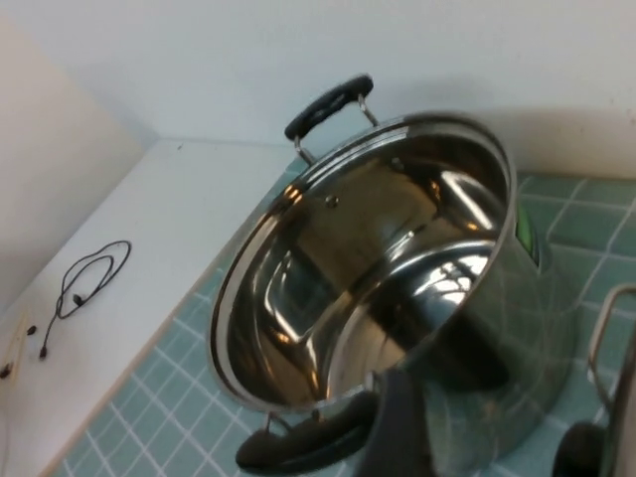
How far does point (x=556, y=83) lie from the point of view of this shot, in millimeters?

433

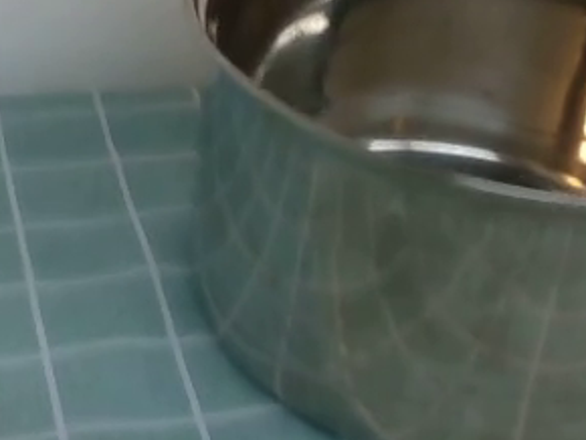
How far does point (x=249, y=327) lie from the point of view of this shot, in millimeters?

437

